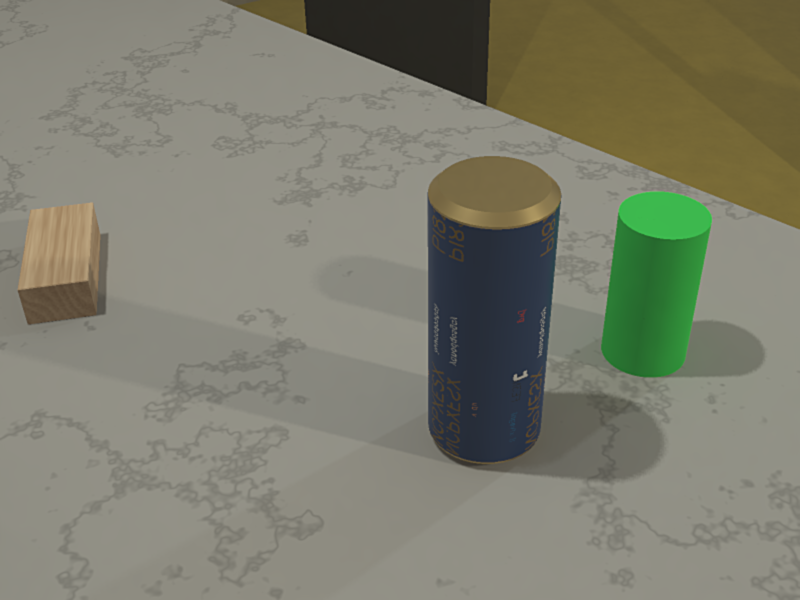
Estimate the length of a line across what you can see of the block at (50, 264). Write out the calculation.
True size ≈ 4.1 cm
Opposite edges: (22, 264), (98, 264)
Apparent size = 98 - 22 = 76 px
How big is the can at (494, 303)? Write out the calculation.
True size ≈ 13.8 cm
Opposite edges: (494, 156), (494, 463)
Apparent size = 463 - 156 = 307 px
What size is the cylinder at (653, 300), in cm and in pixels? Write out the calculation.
True size ≈ 9.2 cm
Opposite edges: (644, 376), (668, 192)
Apparent size = sqrt((668 - 644)^2 + (376 - 192)^2) = 186 px
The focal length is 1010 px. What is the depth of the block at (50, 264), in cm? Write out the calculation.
Distance from the camera = focal length * true size / apparent size = 1010 * 4.1 / 76 = 54.5 cm
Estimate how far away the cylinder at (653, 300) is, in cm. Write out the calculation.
Distance from the camera = focal length * true size / apparent size = 1010 * 9.2 / 186 = 50.0 cm
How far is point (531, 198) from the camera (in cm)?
38.9
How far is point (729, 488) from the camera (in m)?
0.45
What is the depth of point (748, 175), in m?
2.28
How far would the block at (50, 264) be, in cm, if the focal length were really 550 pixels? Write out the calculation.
Distance from the camera = focal length * true size / apparent size = 550 * 4.1 / 76 = 29.7 cm
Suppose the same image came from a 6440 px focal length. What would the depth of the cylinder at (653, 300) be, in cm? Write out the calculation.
Distance from the camera = focal length * true size / apparent size = 6440 * 9.2 / 186 = 318.5 cm
